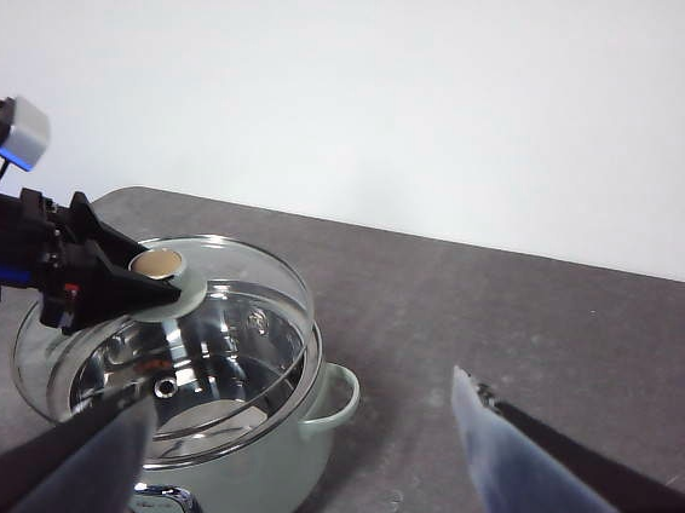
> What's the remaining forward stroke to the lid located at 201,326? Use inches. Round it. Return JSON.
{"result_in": 15}
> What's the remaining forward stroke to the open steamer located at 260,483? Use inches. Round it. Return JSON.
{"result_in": 9}
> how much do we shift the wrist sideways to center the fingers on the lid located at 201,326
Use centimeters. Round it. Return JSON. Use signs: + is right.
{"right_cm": -11}
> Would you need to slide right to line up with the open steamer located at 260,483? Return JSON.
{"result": false}
